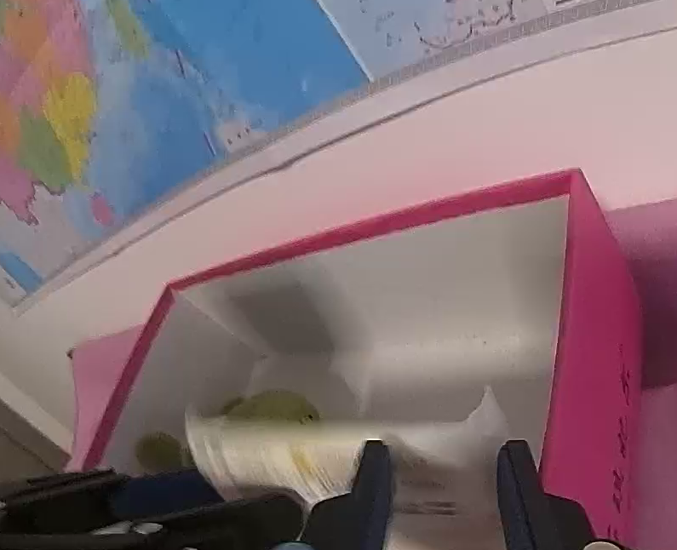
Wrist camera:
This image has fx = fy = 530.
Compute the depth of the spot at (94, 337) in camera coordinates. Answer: About 641 mm.
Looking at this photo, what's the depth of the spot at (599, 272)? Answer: About 160 mm.
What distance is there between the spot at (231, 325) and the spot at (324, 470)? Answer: About 241 mm.
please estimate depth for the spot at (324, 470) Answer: About 143 mm.
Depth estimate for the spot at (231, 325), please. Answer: About 373 mm.
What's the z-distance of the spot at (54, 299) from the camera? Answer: About 609 mm.
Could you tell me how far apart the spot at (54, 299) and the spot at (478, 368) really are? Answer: About 563 mm.
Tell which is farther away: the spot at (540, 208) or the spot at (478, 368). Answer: The spot at (478, 368).
